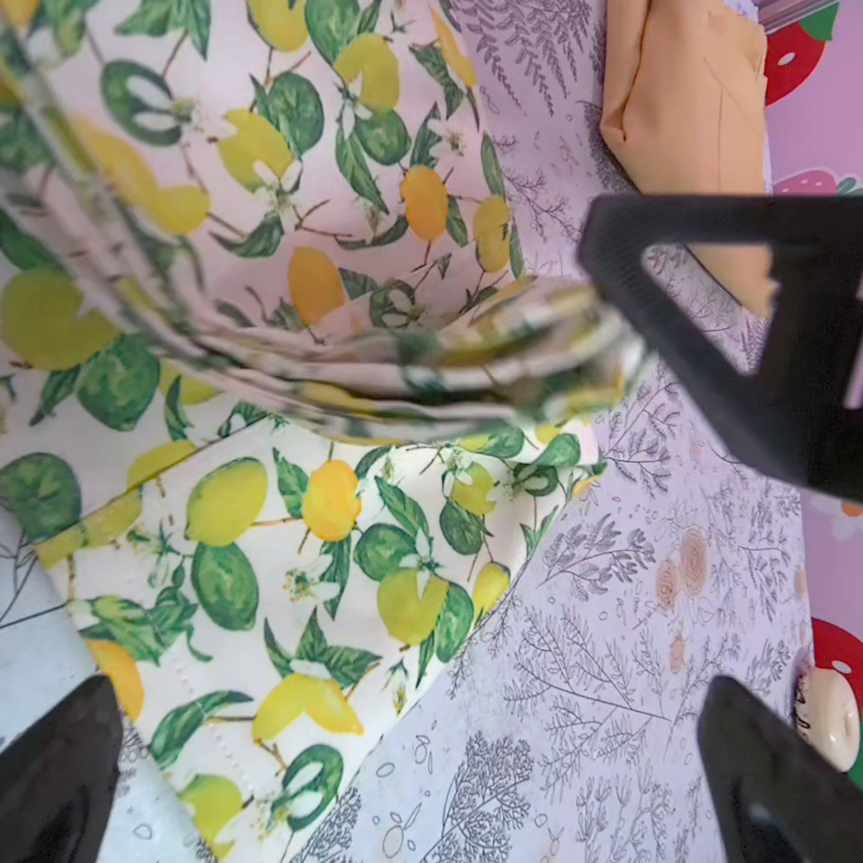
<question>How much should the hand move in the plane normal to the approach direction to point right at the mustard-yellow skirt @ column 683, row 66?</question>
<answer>159 millimetres to the right, then 78 millimetres up</answer>
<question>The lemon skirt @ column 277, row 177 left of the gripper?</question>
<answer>yep</answer>
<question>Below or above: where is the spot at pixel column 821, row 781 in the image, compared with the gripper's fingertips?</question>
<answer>below</answer>
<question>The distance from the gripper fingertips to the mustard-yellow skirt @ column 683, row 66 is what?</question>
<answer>362 millimetres</answer>
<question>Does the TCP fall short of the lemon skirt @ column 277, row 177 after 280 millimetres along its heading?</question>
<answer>nope</answer>
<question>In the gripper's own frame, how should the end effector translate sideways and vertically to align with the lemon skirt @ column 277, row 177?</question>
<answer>37 millimetres to the left, then 56 millimetres up</answer>
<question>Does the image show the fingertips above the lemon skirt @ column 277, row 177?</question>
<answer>nope</answer>
